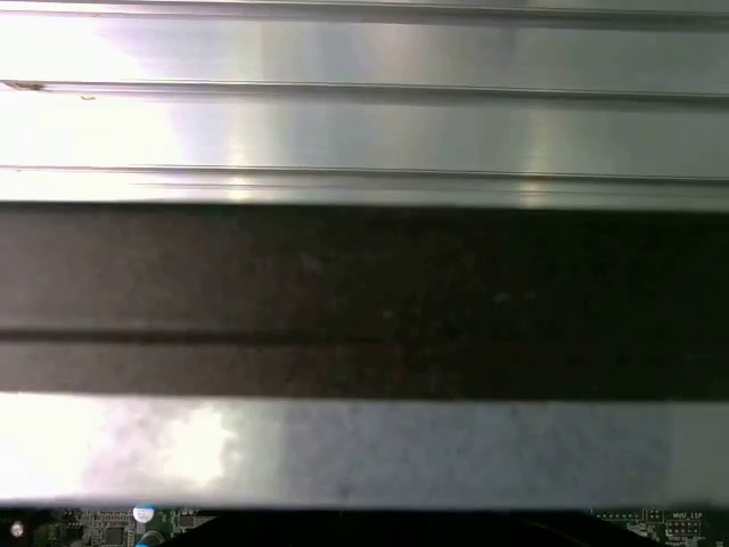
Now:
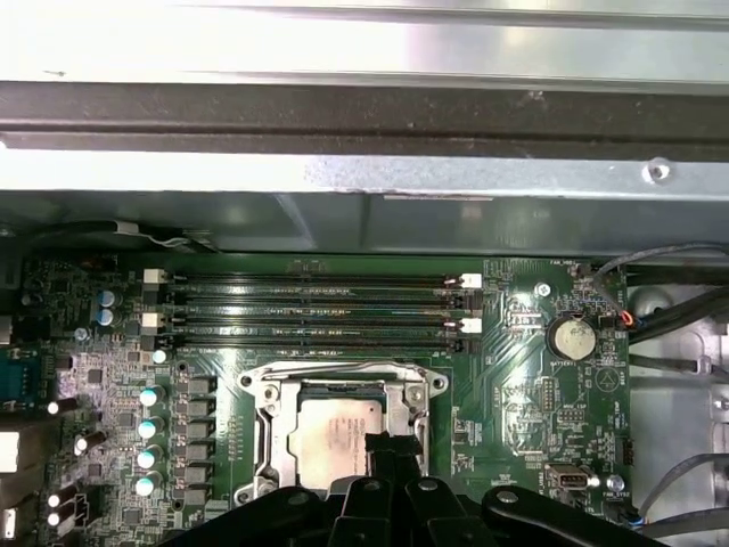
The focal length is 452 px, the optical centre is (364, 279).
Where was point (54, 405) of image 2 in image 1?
[17, 526]
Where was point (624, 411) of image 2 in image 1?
out of view
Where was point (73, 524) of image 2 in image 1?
out of view
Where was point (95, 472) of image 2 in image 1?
out of view
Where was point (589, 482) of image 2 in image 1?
out of view
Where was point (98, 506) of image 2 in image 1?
out of view
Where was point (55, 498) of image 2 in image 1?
out of view
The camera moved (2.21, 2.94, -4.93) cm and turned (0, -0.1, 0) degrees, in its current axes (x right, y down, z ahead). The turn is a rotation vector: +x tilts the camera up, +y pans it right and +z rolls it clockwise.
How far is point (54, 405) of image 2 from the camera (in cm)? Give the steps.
In image 1: (17, 526)
Lens distortion: small
Corrected for the turn = (17, 526) rotated by (0, 0.1, 0) degrees = (18, 526)
Disparity in y = 526 - 405 = 121 px
Pixels from centre = 526 - 279 = 247 px
Depth = (focal length * move down - pixels from centre * move ahead) / disparity = (452 * 2.94 - 247 * (-4.93)) / 121 = (1328.88 - (-1217.71)) / 121 = 2546.59 / 121 = 21.0 cm
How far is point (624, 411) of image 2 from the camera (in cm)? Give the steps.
In image 1: out of view, so can't triangulate
Depth by eye ≈ 22.5 cm
